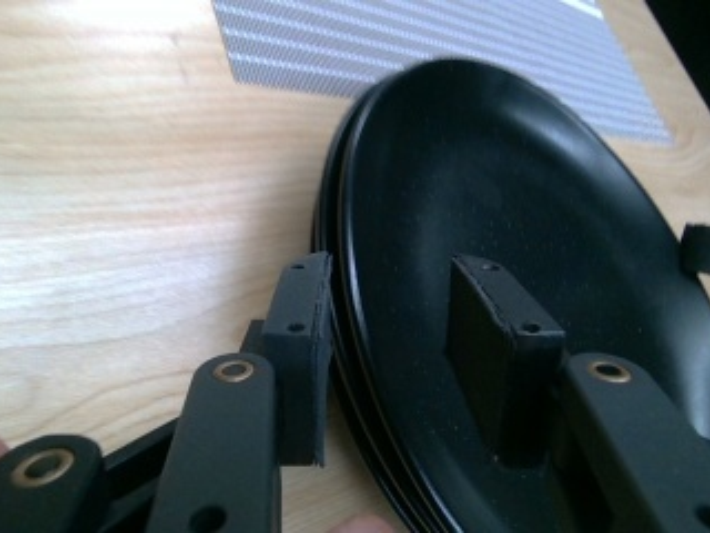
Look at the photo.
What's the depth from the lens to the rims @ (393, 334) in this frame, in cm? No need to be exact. ~15 centimeters
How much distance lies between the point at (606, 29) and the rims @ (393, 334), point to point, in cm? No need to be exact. ~49 centimeters
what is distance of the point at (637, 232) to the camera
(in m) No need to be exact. ~0.24 meters
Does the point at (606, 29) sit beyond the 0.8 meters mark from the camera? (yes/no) no
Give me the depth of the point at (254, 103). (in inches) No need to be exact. ~7 inches
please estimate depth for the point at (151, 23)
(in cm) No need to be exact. ~18 centimeters
